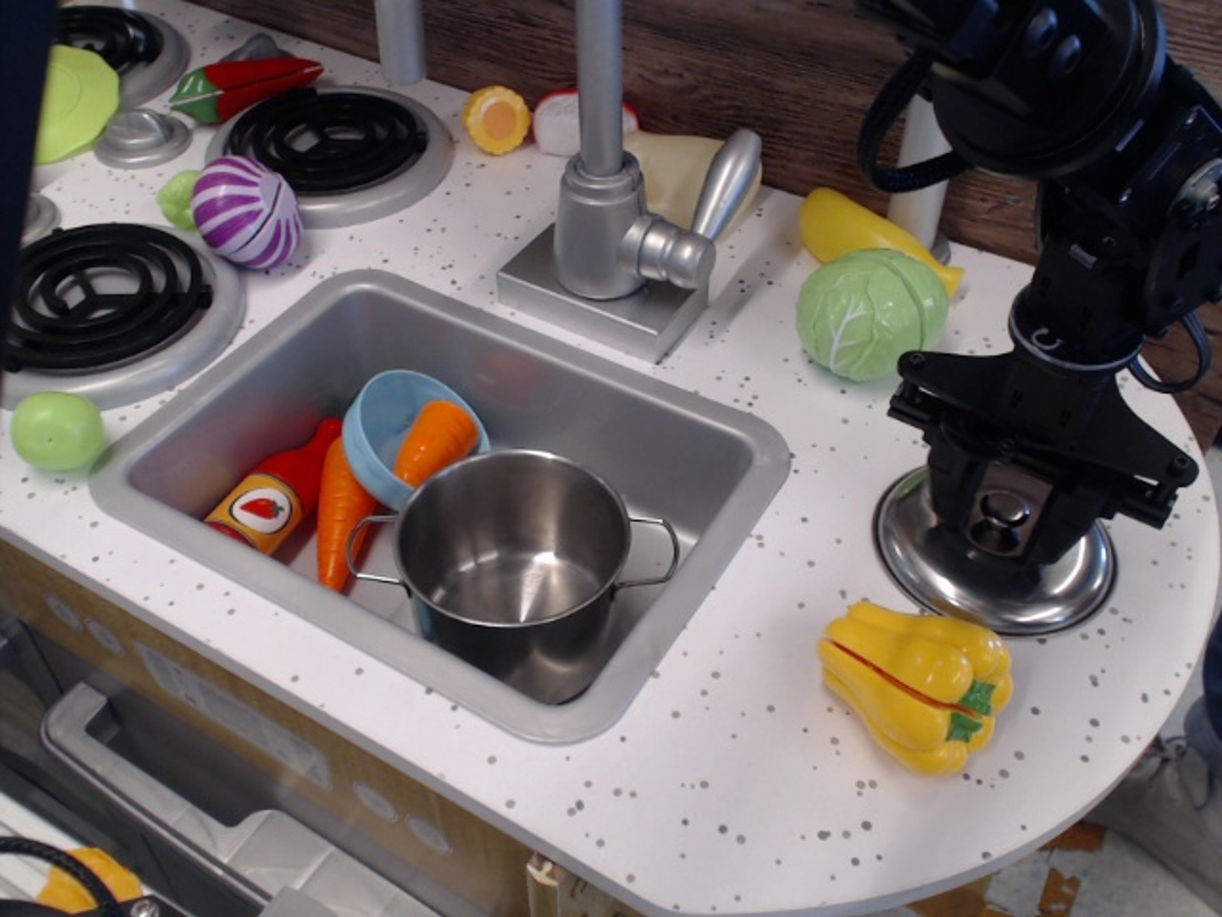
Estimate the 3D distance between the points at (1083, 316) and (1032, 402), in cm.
4.6
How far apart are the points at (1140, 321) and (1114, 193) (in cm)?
6.8
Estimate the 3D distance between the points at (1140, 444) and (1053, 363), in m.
0.060
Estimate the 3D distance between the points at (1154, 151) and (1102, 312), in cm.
6.9
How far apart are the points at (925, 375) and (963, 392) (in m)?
0.014
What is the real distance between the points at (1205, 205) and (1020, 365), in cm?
8.6
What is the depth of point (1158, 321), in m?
0.337
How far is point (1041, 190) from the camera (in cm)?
33.4
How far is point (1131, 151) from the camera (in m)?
0.278
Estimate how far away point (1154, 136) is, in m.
0.275
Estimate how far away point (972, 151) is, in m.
0.257
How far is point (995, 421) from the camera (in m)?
0.397
